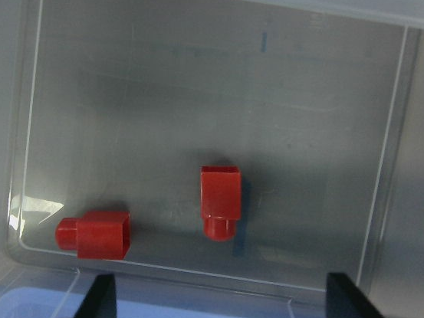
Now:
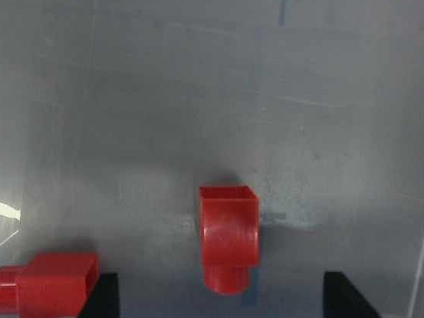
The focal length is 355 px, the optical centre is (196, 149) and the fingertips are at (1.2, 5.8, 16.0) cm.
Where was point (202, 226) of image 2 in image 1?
[202, 190]
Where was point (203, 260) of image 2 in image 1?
[202, 214]
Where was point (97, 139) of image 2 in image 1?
[131, 132]
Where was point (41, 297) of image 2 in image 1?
[92, 238]
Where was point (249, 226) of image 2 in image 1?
[235, 191]
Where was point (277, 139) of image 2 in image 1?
[259, 133]
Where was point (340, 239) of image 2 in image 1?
[307, 207]
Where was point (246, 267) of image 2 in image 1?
[233, 220]
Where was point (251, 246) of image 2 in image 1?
[236, 204]
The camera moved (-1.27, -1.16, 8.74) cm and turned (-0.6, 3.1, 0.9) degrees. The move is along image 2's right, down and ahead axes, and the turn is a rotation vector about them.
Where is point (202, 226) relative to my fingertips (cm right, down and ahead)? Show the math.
Match in image 1: (202, 190)
Lens distortion: small
Corrected for the turn = (202, 190) rotated by (0.6, -3.1, -0.9) degrees = (183, 186)
Shift in y = 186 - 226 = -40 px
Pixels from centre = 186 - 149 = 37 px
Depth = (focal length * move down - pixels from centre * move ahead) / shift = (355 * (-1.16) - 37 * 8.74) / (-40) = (-411.8 - 323.38) / (-40) = -735.18 / (-40) = 18.4 cm
Right of the camera = (x - centre x) * depth / focal length = (202 - 196) * 18.4 / 355 = 0.3 cm
Down from the camera = (y - centre y) * depth / focal length = (226 - 149) * 18.4 / 355 = 4.0 cm
From the fingertips = (right, down, depth) - fingertips = (0.3, 4.0, 18.4) - (1.2, 5.8, 16.0) = (-0.9, -1.8, 2.4) cm
Between the fingers? no
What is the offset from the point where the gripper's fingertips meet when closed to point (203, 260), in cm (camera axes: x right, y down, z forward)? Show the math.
Match in image 1: (202, 214)
Lens distortion: small
Corrected for the turn = (202, 214) rotated by (0.6, -3.1, -0.9) degrees = (184, 210)
Shift in y = 210 - 260 = -50 px
Pixels from centre = 210 - 149 = 61 px
Depth = (focal length * move down - pixels from centre * move ahead) / shift = (355 * (-1.16) - 61 * 8.74) / (-50) = (-411.8 - 533.14) / (-50) = -944.94 / (-50) = 18.9 cm
Right of the camera = (x - centre x) * depth / focal length = (203 - 196) * 18.9 / 355 = 0.4 cm
Down from the camera = (y - centre y) * depth / focal length = (260 - 149) * 18.9 / 355 = 5.9 cm
From the fingertips = (right, down, depth) - fingertips = (0.4, 5.9, 18.9) - (1.2, 5.8, 16.0) = (-0.8, 0.1, 2.9) cm
Between the fingers? no
